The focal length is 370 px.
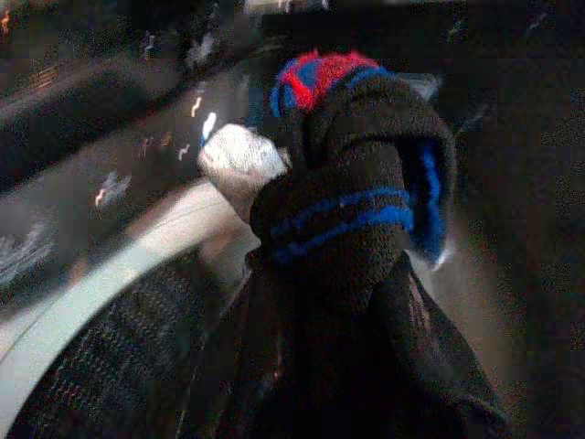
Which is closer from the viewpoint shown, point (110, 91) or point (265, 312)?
point (265, 312)

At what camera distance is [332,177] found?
0.069 meters

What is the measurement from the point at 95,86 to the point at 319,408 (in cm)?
27.3

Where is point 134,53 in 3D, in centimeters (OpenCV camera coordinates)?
(-11.5, -11.9, 26.6)

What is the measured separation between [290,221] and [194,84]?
26.9 cm

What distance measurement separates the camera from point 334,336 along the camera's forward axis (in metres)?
0.069

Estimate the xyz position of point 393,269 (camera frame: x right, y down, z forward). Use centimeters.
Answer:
(1.8, 0.9, 6.7)

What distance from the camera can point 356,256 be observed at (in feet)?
0.215

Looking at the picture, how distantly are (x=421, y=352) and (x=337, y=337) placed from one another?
0.051ft

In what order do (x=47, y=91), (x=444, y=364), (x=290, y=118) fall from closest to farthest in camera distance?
(x=444, y=364)
(x=290, y=118)
(x=47, y=91)

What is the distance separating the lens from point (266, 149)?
4.25 inches

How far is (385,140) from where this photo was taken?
0.076 meters

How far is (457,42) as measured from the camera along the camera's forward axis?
24.1cm

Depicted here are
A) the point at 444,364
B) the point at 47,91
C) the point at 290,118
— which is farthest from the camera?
the point at 47,91

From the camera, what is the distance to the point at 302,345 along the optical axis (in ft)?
0.229

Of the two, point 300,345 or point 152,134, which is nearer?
point 300,345

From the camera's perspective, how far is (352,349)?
0.068 meters

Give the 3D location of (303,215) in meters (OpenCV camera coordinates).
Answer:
(0.002, -0.001, 0.070)

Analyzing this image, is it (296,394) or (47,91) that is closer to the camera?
(296,394)

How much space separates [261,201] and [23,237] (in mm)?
274

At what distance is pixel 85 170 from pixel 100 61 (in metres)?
0.080

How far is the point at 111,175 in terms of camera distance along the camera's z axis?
29.7cm

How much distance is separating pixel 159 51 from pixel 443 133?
259 mm
